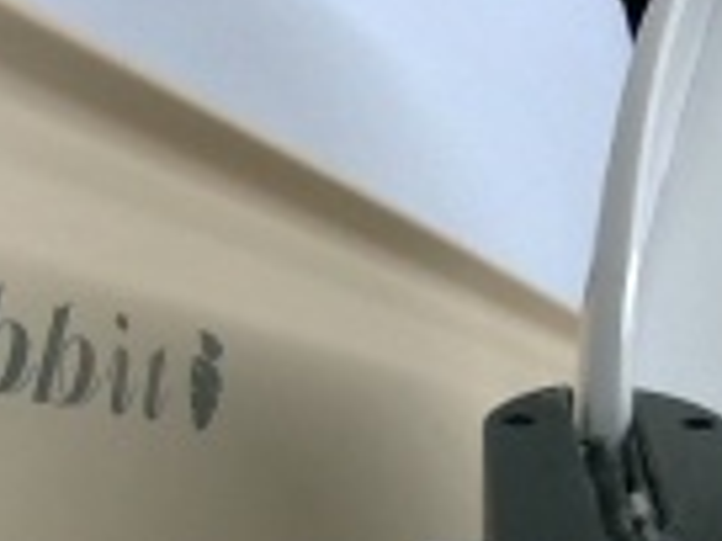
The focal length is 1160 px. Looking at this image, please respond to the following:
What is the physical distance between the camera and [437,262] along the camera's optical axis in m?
0.313

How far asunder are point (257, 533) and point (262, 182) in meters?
0.074

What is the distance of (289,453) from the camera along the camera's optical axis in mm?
233

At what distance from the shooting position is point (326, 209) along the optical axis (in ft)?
0.870

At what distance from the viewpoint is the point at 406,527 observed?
267 millimetres

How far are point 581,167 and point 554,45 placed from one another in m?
0.059

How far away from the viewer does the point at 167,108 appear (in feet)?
0.707

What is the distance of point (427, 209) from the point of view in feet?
1.101

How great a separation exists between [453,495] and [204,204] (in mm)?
109

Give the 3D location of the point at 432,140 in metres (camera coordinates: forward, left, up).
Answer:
(0.356, -0.023, 0.039)

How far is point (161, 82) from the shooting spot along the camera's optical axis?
211 mm

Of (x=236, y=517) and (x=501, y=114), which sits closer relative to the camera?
(x=236, y=517)

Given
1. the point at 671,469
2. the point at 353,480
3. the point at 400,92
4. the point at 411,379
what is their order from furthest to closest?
the point at 400,92
the point at 411,379
the point at 353,480
the point at 671,469

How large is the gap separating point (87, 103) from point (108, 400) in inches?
1.99

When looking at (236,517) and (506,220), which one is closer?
(236,517)

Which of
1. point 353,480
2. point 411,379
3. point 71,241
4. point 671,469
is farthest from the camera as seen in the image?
point 411,379

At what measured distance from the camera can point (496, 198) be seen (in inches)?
15.32

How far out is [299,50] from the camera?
0.964ft

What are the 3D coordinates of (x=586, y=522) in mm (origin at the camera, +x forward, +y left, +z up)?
(88, -18, -20)

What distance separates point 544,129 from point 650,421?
1.163ft

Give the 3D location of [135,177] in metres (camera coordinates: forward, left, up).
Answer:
(0.216, 0.039, 0.016)

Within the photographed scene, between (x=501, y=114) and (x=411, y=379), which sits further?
(x=501, y=114)
